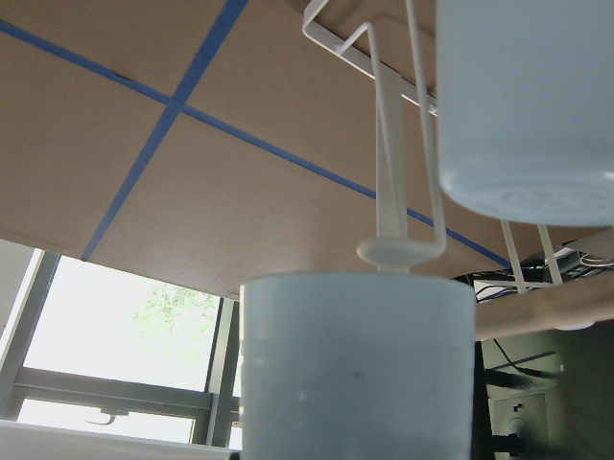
Operator: I need the actual distance from the spot at pixel (162, 274) to the spot at pixel (243, 371), not the on-screen one. Reply in plain English.
Robot: Straight line: 57.0 centimetres.
Operator: Now find how far the spot at pixel (149, 336) is from the spot at pixel (105, 108). Reply in plain English.
Robot: Just about 188.2 centimetres.
Operator: For this image, determine the depth of the spot at pixel (395, 45). Reply in plain English.
Robot: That's 26.1 centimetres.
Operator: Which one is more in the foreground, the spot at pixel (82, 101) or the spot at pixel (162, 274)? Reply in plain English.
Robot: The spot at pixel (82, 101) is the nearer one.
Operator: How far is the spot at pixel (105, 108) from me, looking through this camera? Reply in plain English.
Robot: It's roughly 33.1 centimetres from the lens.
Operator: Could you estimate how far the spot at pixel (243, 371) is from the camera? Reply in plain English.
Robot: Somewhere near 11.0 centimetres.
Operator: Which is closer to the camera if you compare the spot at pixel (149, 336) and the spot at pixel (460, 149)? Reply in plain English.
Robot: The spot at pixel (460, 149) is in front.
